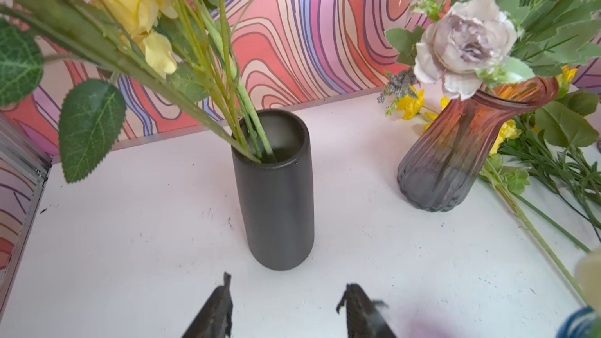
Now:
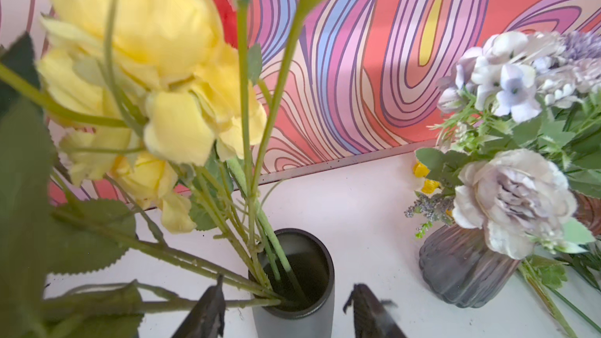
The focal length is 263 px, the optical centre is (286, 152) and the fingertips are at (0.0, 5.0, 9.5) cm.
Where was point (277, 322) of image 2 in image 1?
[254, 177]
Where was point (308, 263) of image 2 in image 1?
[288, 151]
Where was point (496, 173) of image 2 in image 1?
[450, 18]
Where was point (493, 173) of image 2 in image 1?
[448, 19]
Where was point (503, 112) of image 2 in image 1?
out of view
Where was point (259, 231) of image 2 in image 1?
[239, 103]
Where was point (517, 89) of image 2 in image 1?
out of view
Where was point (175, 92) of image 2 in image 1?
out of view
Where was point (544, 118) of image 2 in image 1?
out of view
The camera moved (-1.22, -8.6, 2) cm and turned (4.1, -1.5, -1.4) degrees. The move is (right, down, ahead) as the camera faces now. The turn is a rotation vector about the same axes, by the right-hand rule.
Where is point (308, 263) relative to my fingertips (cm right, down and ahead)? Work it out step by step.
In image 1: (288, 151)
Lens distortion: small
Without the rotation = (288, 151) rotated by (-4.1, 1.5, 1.4) degrees = (295, 170)
Shift in y = 170 - 263 = -93 px
Pixels from centre = 170 - 152 = 18 px
Depth = (focal length * move down - pixels from centre * move ahead) / shift = (263 * (-8.6) - 18 * 2) / (-93) = (-2261.8 - 36) / (-93) = -2297.8 / (-93) = 24.7 cm
Right of the camera: about 2.1 cm
Down from the camera: about 9.7 cm
From the fingertips = (right, down, depth) - fingertips = (2.1, 9.7, 24.7) - (0.0, 5.0, 9.5) = (2.1, 4.7, 15.2) cm
Would closing now pinch that exact spot? no
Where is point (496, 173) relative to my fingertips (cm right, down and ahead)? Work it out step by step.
In image 1: (450, 18)
Lens distortion: small, but non-square pixels can throw off triangulation
Depth by eye: about 17.1 cm
Right of the camera = (x - centre x) * depth / focal length = (496 - 286) * 17.1 / 263 = 13.7 cm
Down from the camera = (y - centre y) * depth / focal length = (173 - 152) * 17.1 / 263 = 1.4 cm
From the fingertips = (right, down, depth) - fingertips = (13.7, 1.4, 17.1) - (0.0, 5.0, 9.5) = (13.7, -3.6, 7.6) cm
Would closing now pinch that exact spot? no
